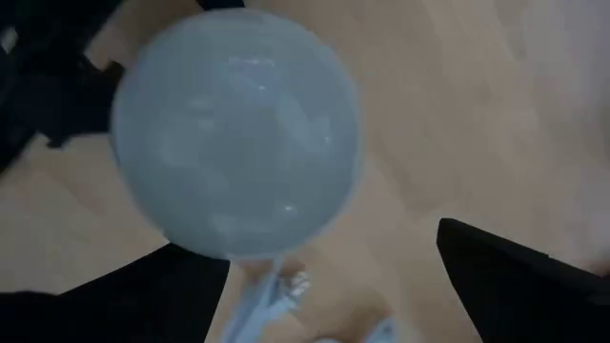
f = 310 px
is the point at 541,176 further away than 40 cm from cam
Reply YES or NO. NO
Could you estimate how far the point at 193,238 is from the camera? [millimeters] 75 mm
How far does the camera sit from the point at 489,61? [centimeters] 22.5 cm
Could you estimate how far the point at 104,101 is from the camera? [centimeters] 12.3 cm
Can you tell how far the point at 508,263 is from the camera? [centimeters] 7.3 cm
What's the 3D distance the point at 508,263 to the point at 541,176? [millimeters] 246 mm
